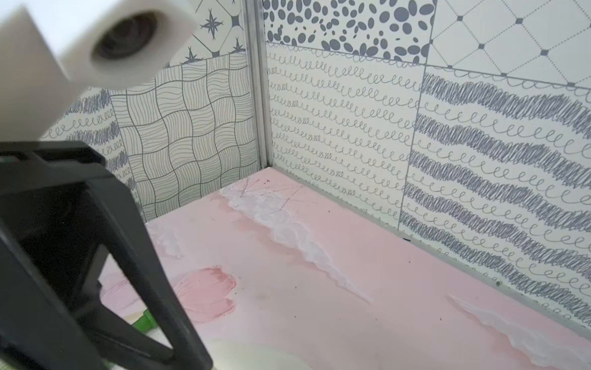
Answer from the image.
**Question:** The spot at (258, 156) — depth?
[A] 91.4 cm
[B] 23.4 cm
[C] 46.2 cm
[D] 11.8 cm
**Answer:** [A] 91.4 cm

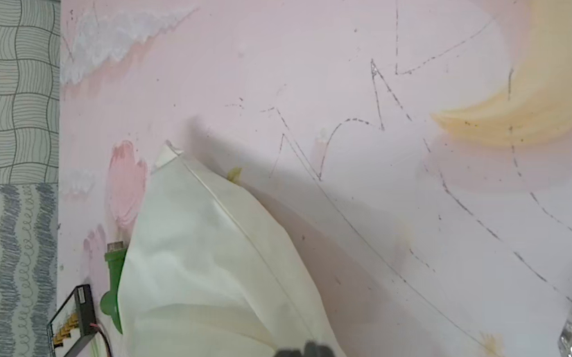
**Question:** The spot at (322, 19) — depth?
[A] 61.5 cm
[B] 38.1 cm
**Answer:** [B] 38.1 cm

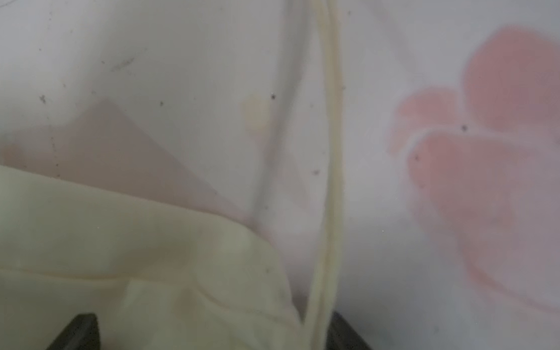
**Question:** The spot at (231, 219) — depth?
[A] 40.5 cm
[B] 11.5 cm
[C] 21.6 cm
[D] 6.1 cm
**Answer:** [B] 11.5 cm

